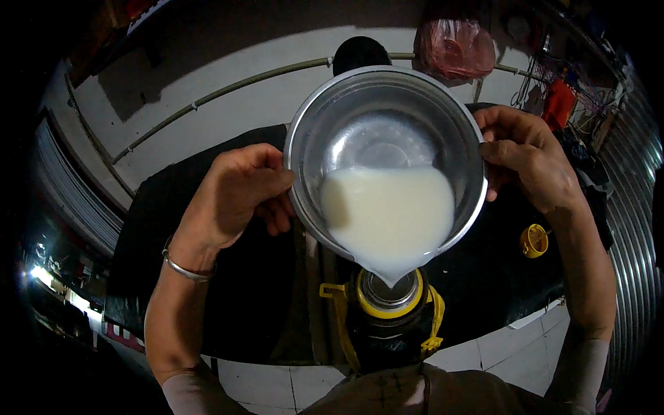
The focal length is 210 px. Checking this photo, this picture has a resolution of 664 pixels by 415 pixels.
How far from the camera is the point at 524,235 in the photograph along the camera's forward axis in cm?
32.2

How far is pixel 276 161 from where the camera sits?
0.180 m

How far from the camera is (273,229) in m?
0.183

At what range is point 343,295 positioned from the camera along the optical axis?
0.239 metres

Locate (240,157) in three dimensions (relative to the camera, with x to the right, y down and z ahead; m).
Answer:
(-0.086, -0.050, 0.154)

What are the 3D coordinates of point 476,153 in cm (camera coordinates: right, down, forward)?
(12.1, -6.0, 16.4)

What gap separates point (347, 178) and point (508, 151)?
0.527 feet

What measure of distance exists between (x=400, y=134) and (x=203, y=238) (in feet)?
0.722

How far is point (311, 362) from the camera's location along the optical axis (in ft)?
1.003

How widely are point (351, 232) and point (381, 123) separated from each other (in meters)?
0.130

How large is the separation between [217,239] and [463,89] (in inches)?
40.30

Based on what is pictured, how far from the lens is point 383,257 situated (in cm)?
18.0

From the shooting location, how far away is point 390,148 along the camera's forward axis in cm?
22.5

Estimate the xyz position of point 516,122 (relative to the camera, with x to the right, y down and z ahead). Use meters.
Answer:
(0.145, -0.082, 0.124)

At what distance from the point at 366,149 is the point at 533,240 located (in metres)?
0.398

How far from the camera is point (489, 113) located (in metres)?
0.143

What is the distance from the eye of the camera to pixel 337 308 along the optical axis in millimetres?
235
